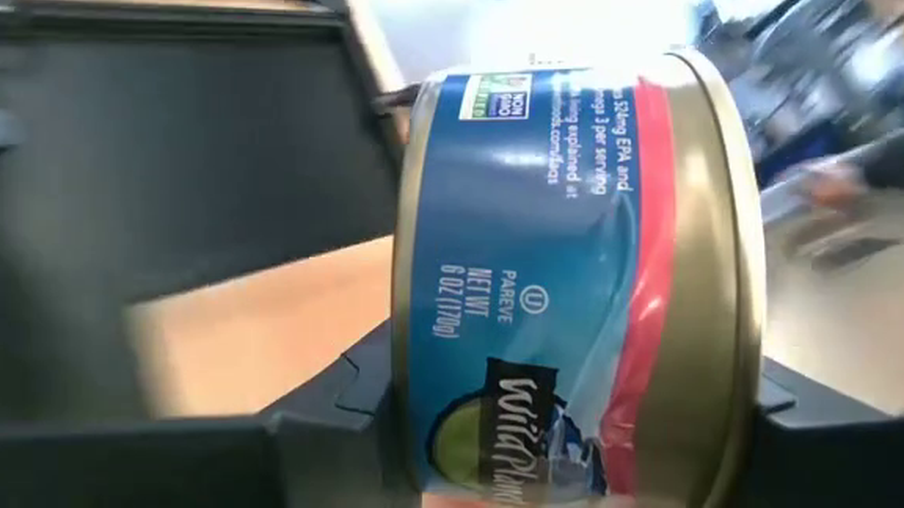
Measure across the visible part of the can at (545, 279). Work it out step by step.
Physical size ≈ 4.6 cm
Opposite edges: (393, 279), (763, 279)
Apparent size = 763 − 393 = 370 px
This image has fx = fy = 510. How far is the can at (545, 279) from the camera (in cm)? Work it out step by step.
Distance from the camera = focal length × physical size ÷ apparent size = 510 × 4.6 ÷ 370 = 6.3 cm
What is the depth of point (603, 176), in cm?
6.7
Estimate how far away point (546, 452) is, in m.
0.068
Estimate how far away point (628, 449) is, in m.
0.066
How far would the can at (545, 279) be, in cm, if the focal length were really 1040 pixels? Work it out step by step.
Distance from the camera = focal length × physical size ÷ apparent size = 1040 × 4.6 ÷ 370 = 12.9 cm
